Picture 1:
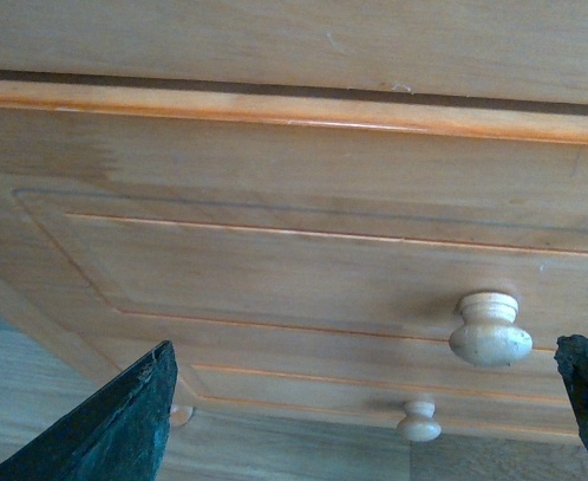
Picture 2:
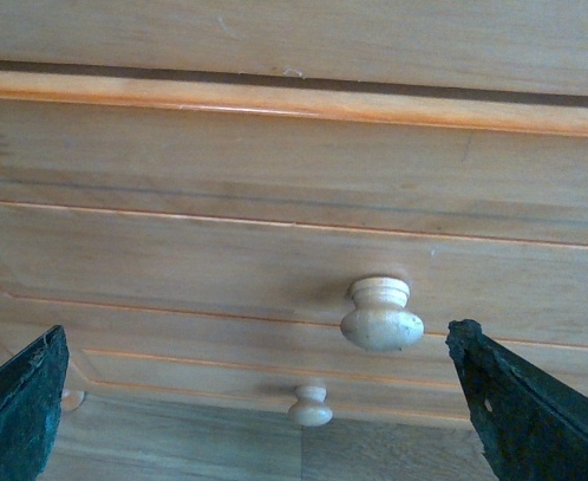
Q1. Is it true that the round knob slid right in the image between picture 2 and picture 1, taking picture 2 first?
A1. Yes

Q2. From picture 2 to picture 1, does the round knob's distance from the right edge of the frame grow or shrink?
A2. Shrink

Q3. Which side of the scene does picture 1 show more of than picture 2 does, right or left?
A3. Left

